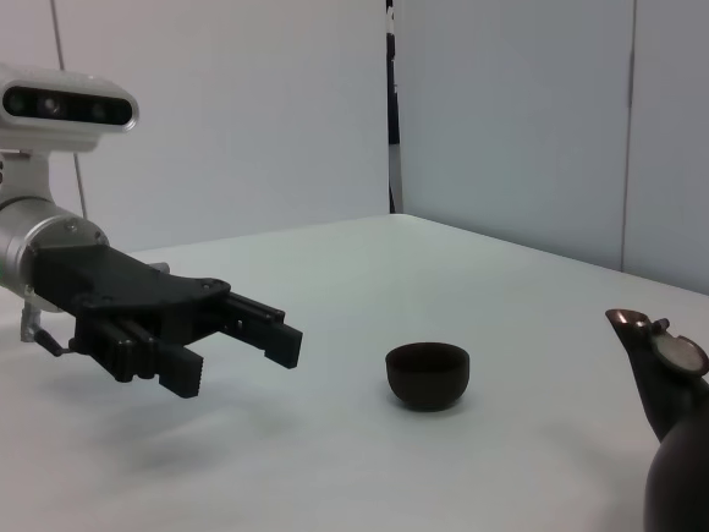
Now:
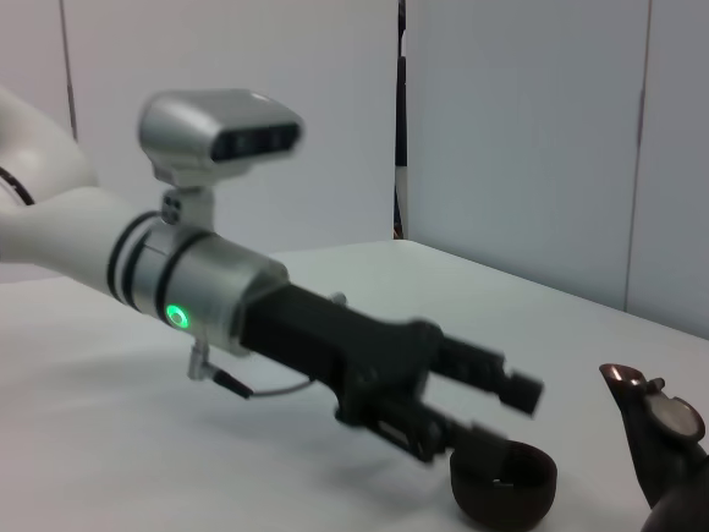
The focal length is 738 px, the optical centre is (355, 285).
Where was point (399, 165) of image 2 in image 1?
[390, 140]
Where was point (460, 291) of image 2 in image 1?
[457, 260]
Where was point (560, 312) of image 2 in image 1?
[557, 275]
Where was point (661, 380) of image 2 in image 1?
[666, 321]
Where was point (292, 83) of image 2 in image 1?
[281, 61]
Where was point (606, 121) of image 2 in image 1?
[596, 84]
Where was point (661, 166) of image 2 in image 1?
[652, 126]
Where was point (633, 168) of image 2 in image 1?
[624, 129]
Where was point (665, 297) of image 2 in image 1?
[660, 255]
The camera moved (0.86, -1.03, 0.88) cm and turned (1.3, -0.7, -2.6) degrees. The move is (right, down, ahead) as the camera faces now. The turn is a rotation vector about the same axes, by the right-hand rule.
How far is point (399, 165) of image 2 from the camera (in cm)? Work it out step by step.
Same point in image 1: (390, 140)
Lens distortion: small
With the camera's turn undone = (390, 140) rotated by (-1.3, 0.7, 2.6) degrees = (405, 159)
Disparity in x = 405 − 399 = 6 px, too small to triangulate
Depth ≈ 102.9 cm
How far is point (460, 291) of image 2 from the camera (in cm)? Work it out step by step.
Same point in image 1: (457, 260)
Lens distortion: small
With the camera's turn undone = (457, 260) rotated by (-1.3, 0.7, 2.6) degrees = (467, 282)
Disparity in y = 282 − 291 = -9 px, too small to triangulate
Depth ≈ 77.1 cm
